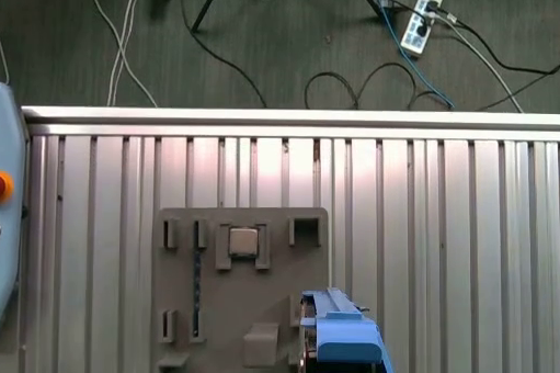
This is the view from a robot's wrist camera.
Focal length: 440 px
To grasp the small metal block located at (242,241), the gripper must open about 3.4 centimetres.
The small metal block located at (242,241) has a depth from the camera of 52.3 centimetres.
